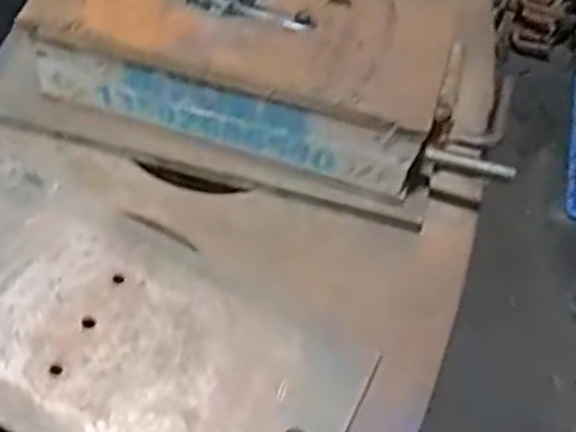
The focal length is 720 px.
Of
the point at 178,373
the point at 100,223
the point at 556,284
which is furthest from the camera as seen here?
the point at 556,284

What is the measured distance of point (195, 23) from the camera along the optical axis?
64.0 centimetres

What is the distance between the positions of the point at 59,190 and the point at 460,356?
93.0cm

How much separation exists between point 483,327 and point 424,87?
0.879m

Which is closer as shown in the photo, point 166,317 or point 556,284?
point 166,317

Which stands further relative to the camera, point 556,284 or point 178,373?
point 556,284

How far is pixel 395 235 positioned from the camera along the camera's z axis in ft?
2.359

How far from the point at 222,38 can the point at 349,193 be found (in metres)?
0.196

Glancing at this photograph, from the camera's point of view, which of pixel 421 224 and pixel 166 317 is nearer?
pixel 166 317

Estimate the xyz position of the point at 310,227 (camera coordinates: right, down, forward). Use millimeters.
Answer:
(20, 11, 715)

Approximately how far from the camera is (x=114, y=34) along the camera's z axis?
0.615 meters

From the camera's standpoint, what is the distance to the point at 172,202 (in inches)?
27.79

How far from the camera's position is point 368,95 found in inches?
25.19

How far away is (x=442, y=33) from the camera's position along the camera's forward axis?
0.681 m

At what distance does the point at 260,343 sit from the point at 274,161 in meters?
0.186

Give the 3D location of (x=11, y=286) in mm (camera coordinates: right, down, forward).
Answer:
(-246, 63, 609)

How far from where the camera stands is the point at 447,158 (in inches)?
27.13

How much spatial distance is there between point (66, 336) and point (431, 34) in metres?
0.424

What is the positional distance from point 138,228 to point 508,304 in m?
0.958

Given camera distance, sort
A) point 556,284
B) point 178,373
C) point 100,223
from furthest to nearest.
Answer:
point 556,284
point 100,223
point 178,373

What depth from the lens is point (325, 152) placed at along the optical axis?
0.680 m

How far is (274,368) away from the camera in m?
0.611

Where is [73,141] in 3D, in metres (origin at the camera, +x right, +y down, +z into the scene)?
(-0.225, -0.078, 0.727)
